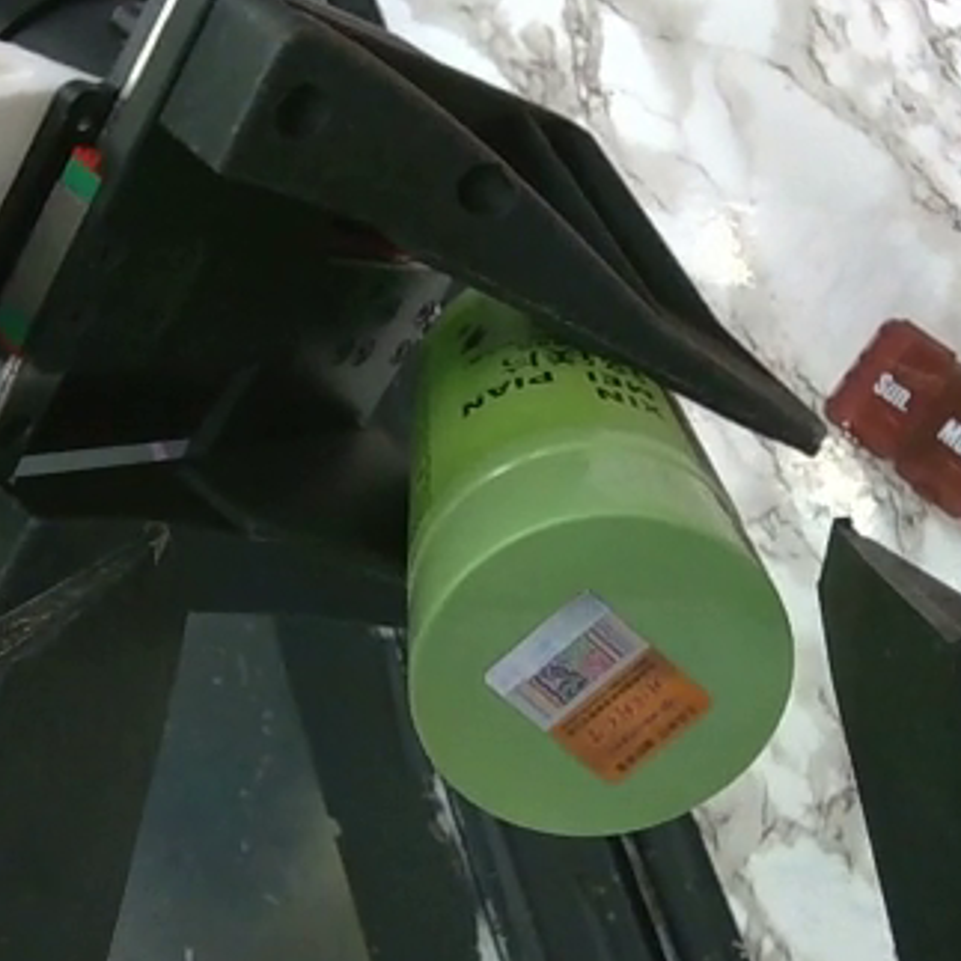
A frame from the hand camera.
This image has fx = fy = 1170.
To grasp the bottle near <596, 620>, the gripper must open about 4.6 cm.
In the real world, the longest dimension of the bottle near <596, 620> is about 7.1 cm.
